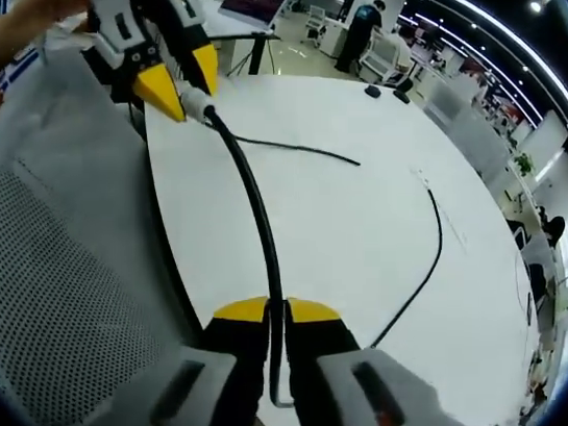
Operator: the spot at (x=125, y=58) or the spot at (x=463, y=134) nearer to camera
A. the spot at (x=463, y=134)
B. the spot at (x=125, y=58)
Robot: B
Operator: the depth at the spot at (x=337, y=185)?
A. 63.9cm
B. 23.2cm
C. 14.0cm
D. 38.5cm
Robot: D
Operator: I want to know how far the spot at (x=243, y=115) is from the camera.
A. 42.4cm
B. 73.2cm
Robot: A
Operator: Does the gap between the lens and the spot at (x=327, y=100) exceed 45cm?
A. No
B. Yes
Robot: B
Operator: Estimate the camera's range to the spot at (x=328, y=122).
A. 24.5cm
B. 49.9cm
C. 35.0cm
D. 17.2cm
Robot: B
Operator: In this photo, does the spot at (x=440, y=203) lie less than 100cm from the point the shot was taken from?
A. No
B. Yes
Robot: B
